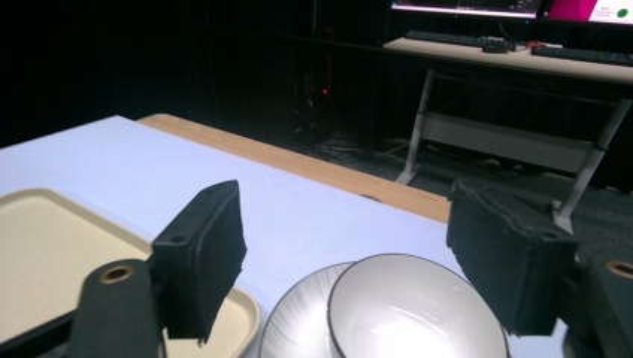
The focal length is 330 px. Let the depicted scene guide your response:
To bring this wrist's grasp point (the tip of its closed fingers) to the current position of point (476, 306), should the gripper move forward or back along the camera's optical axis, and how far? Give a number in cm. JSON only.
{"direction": "forward", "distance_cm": 11.9}

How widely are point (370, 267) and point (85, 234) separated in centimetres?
32.1

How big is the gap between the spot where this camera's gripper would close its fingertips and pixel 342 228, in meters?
0.29

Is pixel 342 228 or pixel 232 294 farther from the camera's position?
pixel 342 228

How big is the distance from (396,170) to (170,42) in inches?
52.07

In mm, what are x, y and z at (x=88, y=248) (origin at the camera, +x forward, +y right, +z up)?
(344, -243, -75)

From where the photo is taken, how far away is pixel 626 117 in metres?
1.45

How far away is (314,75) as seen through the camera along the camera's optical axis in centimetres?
200.2

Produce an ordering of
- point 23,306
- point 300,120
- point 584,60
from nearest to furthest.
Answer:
point 23,306 → point 584,60 → point 300,120

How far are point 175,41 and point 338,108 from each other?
1.08 m

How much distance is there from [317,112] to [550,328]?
2.09 metres

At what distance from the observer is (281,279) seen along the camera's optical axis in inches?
12.79

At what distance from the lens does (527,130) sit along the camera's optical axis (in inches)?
62.32

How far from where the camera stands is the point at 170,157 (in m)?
0.53

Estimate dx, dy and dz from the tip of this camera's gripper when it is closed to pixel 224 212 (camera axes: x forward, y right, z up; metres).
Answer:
(-0.031, -0.032, -0.002)

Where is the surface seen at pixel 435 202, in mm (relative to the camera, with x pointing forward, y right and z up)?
(494, 181, -36)

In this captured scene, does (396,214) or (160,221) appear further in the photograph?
(396,214)

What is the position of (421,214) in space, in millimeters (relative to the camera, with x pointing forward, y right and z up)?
(464, 151, -51)

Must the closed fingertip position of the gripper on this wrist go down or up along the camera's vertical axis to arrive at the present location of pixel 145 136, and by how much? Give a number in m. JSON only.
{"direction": "up", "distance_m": 0.085}

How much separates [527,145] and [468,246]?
5.841 feet

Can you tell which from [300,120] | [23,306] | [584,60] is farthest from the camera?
[300,120]

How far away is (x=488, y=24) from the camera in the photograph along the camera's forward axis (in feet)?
5.14

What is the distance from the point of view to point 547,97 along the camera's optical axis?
4.901ft

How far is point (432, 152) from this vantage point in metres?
2.10

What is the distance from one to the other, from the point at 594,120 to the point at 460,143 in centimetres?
55.8

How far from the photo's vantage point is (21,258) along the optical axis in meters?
0.33
